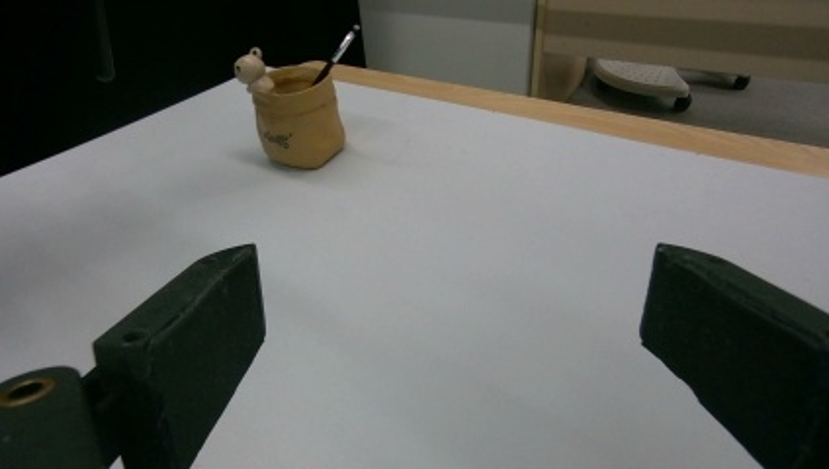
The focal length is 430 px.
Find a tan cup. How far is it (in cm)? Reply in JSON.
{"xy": [300, 129], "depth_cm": 38.4}
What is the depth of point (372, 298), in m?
0.281
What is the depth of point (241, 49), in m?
1.289
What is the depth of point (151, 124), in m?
0.540
